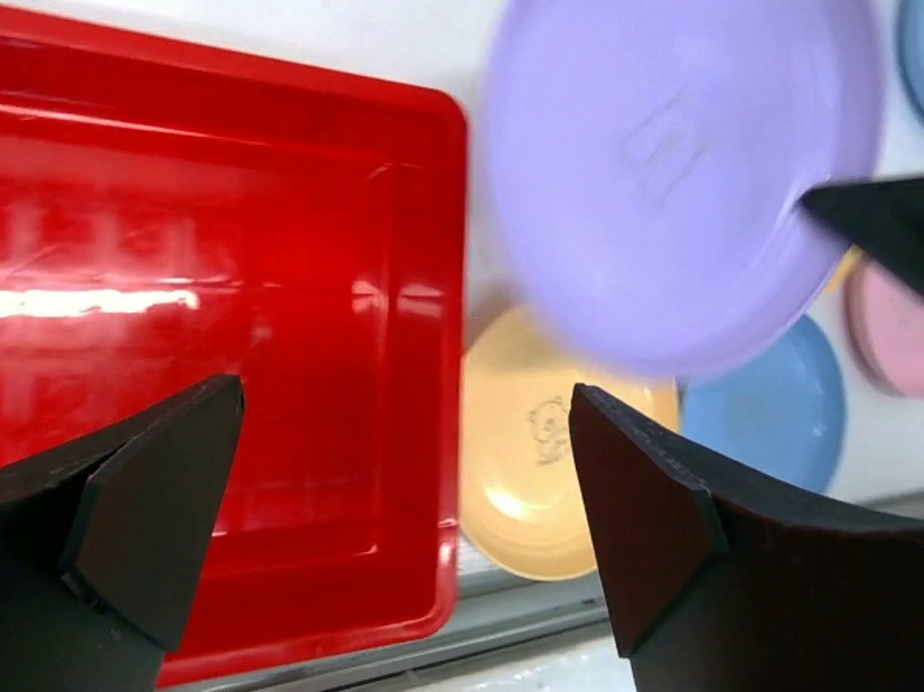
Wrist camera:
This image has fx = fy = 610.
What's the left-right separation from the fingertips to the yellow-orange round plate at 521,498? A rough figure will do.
right by 7 cm

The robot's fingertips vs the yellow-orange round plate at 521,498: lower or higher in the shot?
higher

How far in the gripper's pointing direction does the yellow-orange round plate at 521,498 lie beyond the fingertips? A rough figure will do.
about 10 cm

